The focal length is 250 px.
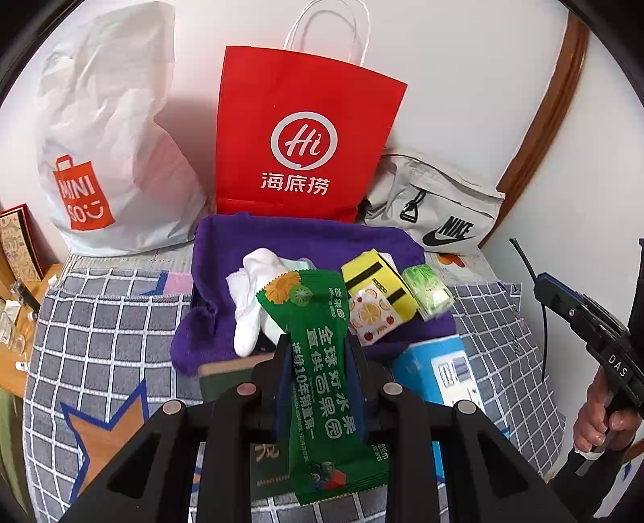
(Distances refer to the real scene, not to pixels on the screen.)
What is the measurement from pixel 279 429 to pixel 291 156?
1.011 ft

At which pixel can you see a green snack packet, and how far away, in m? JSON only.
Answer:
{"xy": [322, 374], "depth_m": 0.110}

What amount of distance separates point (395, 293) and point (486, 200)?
347mm

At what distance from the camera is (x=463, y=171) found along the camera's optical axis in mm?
411

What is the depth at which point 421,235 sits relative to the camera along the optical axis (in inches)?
16.81

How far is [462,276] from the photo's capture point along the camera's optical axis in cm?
46.0

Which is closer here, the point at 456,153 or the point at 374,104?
the point at 374,104

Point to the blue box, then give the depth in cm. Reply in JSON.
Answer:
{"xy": [443, 370], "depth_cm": 23.7}

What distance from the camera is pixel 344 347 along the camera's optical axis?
118 mm

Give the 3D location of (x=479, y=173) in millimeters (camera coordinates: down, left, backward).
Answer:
(-281, -426, -508)

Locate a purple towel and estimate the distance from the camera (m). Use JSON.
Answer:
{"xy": [306, 246], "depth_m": 0.373}

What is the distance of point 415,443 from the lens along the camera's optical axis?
0.173 ft

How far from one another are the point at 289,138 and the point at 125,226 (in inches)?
9.12

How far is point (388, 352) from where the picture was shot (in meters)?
0.268

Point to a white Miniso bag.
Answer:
(101, 133)

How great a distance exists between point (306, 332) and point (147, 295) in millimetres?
255

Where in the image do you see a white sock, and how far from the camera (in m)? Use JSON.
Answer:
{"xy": [252, 306], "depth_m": 0.211}

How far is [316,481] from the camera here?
0.292 ft

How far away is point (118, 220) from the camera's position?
21.1 cm

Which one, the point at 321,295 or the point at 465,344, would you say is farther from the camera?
the point at 465,344

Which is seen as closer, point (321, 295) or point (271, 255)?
point (321, 295)

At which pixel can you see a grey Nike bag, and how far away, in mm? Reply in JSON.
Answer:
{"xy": [435, 205], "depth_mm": 390}

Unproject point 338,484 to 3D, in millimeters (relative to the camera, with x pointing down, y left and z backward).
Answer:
(97, -10, -87)
